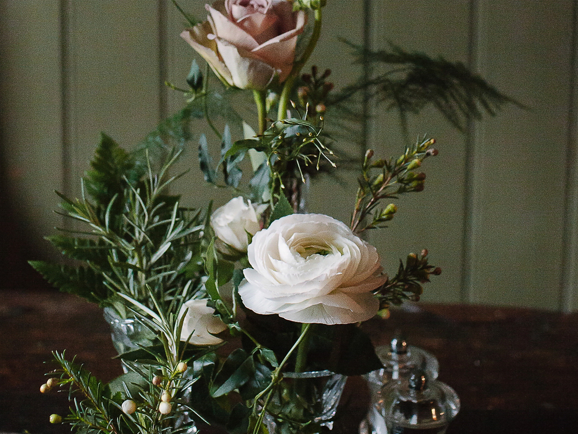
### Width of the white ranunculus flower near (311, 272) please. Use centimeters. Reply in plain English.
That'd be about 7.1 centimetres.

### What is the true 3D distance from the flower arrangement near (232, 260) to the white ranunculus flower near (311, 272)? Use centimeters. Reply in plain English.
Close to 11.0 centimetres.

